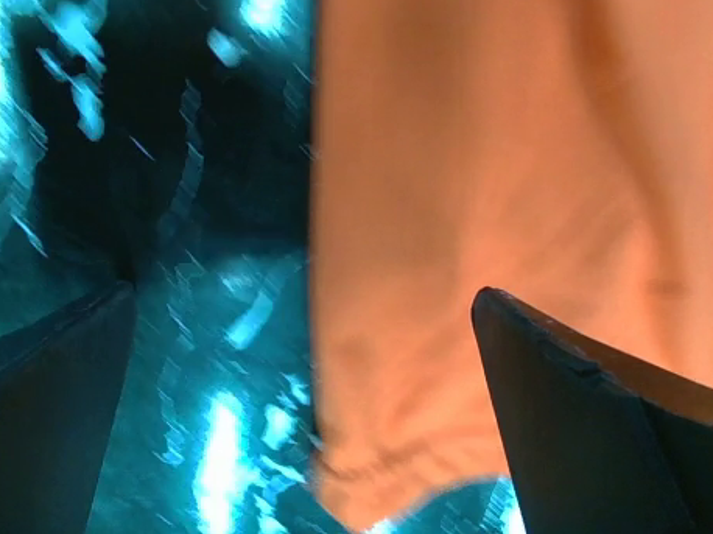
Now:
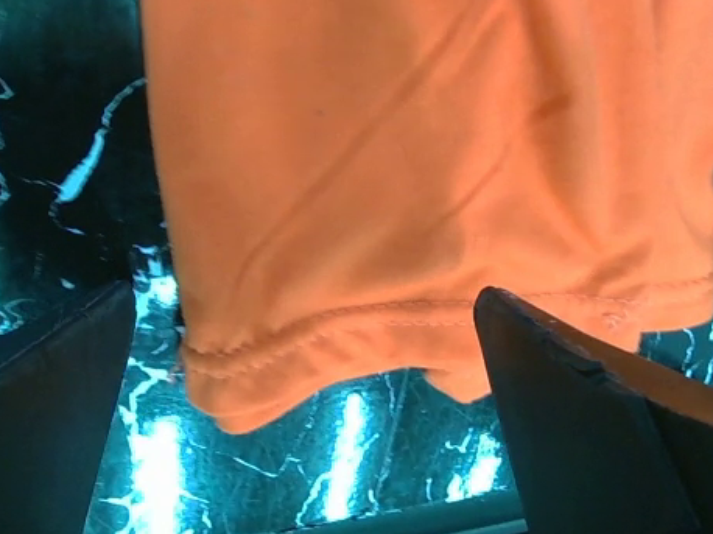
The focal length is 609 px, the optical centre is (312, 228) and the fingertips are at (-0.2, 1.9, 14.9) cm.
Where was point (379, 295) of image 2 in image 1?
[490, 422]
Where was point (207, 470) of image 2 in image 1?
out of view
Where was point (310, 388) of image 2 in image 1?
[420, 495]
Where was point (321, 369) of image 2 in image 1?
[431, 480]
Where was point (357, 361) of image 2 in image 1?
[464, 475]
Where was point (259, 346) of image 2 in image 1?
[384, 466]
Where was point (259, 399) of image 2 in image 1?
[378, 507]
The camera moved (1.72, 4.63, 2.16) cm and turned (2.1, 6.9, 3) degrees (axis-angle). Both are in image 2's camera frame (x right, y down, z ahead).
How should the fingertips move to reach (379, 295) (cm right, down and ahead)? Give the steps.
Match in image 1: (490, 422)
Lens distortion: small
With the camera's turn undone = (490, 422) rotated by (-2.1, -6.9, -3) degrees = (425, 433)
Shift in y = 433 − 295 = 138 px
Pixels from centre = 433 − 228 = 205 px
Depth = (focal length × move down − pixels from centre × move ahead) ÷ shift = (609 × 4.63 − 205 × 2.16) ÷ 138 = (2819.67 − 442.8) ÷ 138 = 2376.87 ÷ 138 = 17.2 cm
Right of the camera = (x − centre x) × depth ÷ focal length = (379 − 312) × 17.2 ÷ 609 = 1.9 cm
Down from the camera = (y − centre y) × depth ÷ focal length = (295 − 228) × 17.2 ÷ 609 = 1.9 cm
Offset = (right, down, depth) − fingertips = (1.9, 1.9, 17.2) − (-0.2, 1.9, 14.9) = (2.1, 0.0, 2.3) cm
If I closed now, would that point be between the fingertips? no
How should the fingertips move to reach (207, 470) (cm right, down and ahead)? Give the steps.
Match in image 1: out of view, so can't triangulate
Depth ≈ 18.3 cm
Right of the camera = (x − centre x) × depth ÷ focal length = (207 − 312) × 18.3 ÷ 609 = -3.2 cm
Down from the camera = (y − centre y) × depth ÷ focal length = (470 − 228) × 18.3 ÷ 609 = 7.3 cm
Offset = (right, down, depth) − fingertips = (-3.2, 7.3, 18.3) − (-0.2, 1.9, 14.9) = (-3.0, 5.4, 3.4) cm
If I closed now, would that point be between the fingertips? no
